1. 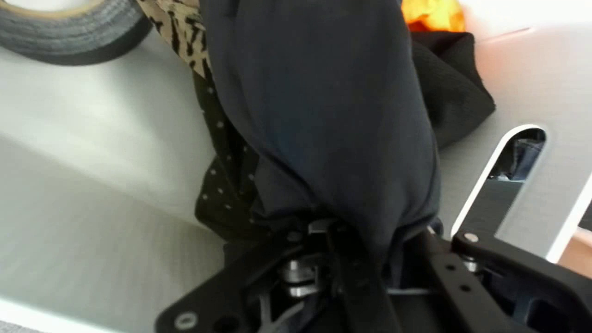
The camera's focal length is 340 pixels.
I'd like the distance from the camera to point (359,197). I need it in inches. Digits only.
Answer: 4.6
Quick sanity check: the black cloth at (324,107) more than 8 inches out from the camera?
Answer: No.
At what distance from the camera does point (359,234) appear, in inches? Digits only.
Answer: 4.7
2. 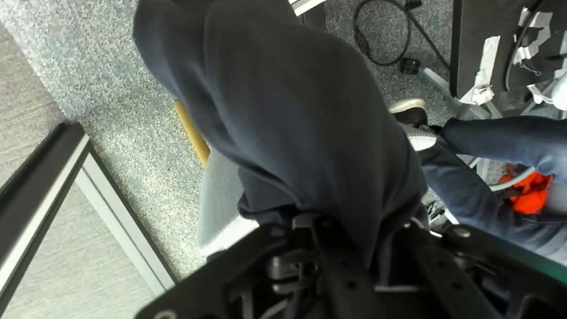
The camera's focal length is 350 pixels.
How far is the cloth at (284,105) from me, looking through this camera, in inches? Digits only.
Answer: 4.8
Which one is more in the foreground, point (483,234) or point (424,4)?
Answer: point (483,234)
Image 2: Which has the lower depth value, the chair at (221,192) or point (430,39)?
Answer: chair at (221,192)
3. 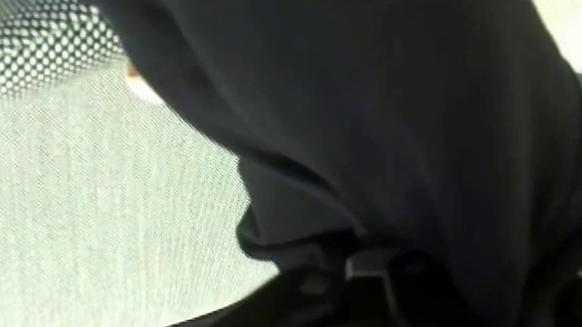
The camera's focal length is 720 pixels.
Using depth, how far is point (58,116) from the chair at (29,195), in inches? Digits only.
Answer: 2.8
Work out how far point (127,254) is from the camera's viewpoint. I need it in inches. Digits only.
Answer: 25.8
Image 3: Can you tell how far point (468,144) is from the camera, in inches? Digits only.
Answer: 4.7
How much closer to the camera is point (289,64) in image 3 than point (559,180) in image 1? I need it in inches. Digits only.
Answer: 2.7
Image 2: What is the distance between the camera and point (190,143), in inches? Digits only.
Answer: 48.2
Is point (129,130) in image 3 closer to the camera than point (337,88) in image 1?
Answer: No.
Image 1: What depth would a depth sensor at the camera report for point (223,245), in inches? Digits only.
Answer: 10.4
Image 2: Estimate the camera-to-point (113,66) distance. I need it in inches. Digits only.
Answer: 41.8
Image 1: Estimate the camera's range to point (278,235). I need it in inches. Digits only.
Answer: 4.8
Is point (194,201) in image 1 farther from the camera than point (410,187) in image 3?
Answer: Yes.
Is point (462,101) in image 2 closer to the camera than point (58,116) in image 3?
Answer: Yes.
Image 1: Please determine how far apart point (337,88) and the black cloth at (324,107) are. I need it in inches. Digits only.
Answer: 0.3
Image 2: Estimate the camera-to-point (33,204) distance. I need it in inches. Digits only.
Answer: 27.4
